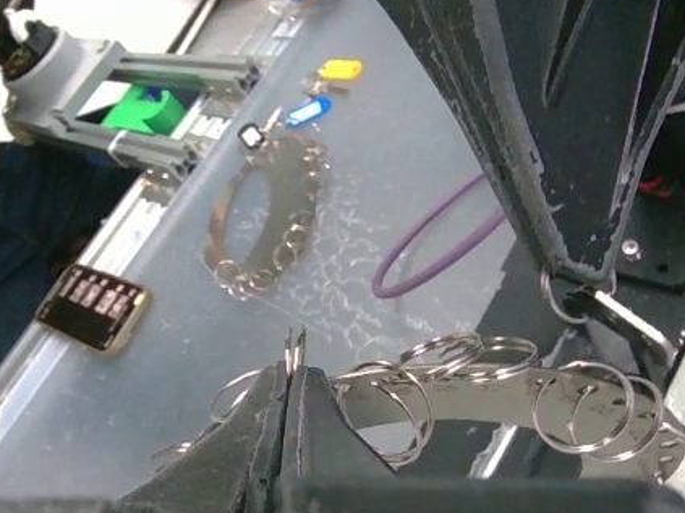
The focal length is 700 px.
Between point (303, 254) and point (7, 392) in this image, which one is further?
point (7, 392)

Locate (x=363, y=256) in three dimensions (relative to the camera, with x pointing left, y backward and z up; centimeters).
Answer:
(-1.6, -54.9, -0.1)

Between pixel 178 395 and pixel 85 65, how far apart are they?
1.794 feet

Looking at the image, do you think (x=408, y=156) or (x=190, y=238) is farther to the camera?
(x=190, y=238)

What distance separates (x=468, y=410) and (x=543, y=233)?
4.7 cm

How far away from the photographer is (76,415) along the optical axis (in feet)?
1.992

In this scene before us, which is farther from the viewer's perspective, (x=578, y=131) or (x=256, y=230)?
(x=256, y=230)

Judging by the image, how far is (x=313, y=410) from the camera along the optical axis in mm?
113

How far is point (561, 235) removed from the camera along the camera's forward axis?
5.44 inches

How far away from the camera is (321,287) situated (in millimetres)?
552

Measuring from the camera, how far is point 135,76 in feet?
2.977

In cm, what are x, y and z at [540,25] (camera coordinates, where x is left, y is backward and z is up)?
(-3.8, -14.0, 4.5)

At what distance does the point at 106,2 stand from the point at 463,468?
8.447 ft

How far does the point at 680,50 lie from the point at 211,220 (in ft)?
1.830

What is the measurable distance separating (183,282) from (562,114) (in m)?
0.535

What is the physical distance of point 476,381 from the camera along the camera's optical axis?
0.160m

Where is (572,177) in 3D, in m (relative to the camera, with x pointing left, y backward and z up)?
(-0.045, -0.140, 0.015)

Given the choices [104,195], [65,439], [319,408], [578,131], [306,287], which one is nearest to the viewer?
[319,408]

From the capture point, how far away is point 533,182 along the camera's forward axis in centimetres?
13.7

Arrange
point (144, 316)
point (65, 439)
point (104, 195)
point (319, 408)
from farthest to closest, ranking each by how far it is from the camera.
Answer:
1. point (104, 195)
2. point (144, 316)
3. point (65, 439)
4. point (319, 408)

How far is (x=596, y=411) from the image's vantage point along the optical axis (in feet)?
0.537

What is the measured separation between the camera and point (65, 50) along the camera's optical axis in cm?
89.9

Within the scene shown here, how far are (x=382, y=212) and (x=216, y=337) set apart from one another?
171mm
